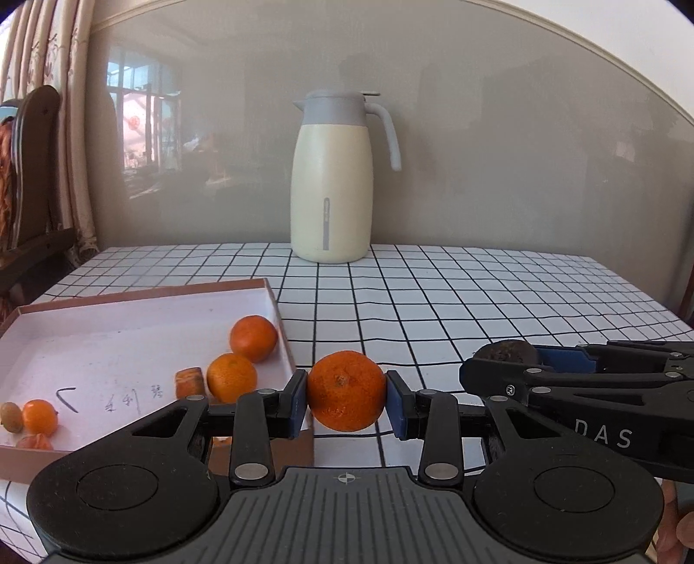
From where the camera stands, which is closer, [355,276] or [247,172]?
[355,276]

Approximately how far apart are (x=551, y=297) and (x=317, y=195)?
0.39 m

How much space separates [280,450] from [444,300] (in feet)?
1.03

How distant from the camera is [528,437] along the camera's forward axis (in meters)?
0.08

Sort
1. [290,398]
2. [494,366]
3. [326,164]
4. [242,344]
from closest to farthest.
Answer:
[290,398], [494,366], [242,344], [326,164]

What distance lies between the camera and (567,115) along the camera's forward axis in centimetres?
51.3

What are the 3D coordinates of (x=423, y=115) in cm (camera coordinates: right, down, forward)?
(14.5, -34.8, 52.8)

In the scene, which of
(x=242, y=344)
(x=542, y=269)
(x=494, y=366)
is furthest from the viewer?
(x=542, y=269)

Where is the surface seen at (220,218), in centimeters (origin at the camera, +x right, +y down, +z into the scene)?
(-25.2, -16.3, 59.7)

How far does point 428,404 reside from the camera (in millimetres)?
101

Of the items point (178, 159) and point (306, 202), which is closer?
point (306, 202)

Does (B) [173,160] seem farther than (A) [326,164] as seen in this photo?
Yes

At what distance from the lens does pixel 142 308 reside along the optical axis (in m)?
0.30

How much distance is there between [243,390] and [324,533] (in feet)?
0.63

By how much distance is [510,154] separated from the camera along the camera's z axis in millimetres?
560

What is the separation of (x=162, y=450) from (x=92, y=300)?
32.2cm

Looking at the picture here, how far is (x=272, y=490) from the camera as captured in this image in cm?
5.5

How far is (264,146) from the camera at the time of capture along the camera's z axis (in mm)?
544

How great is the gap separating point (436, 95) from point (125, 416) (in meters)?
0.67

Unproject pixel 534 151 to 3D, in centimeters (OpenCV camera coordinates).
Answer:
(40.0, -31.9, 55.5)

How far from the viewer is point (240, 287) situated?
0.33 meters

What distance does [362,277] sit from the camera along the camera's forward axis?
0.46 meters

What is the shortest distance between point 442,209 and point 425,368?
421mm
